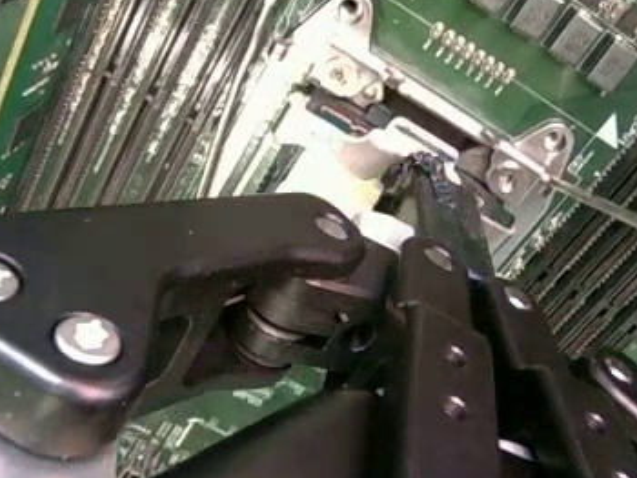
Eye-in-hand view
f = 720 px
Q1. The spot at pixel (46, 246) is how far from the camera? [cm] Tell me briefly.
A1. The depth of the spot at pixel (46, 246) is 8.3 centimetres.

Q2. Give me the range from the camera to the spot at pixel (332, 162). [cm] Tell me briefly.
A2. The spot at pixel (332, 162) sits 16.6 centimetres from the camera.

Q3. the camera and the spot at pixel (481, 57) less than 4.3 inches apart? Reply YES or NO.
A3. NO

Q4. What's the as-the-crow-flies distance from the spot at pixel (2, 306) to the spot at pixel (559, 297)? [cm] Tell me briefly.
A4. From the spot at pixel (2, 306) to the spot at pixel (559, 297) it is 14.9 centimetres.

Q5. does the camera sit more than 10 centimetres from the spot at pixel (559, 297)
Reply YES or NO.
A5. YES

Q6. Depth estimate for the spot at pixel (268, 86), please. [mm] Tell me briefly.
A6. From the viewpoint of this photo, the spot at pixel (268, 86) is 169 millimetres away.

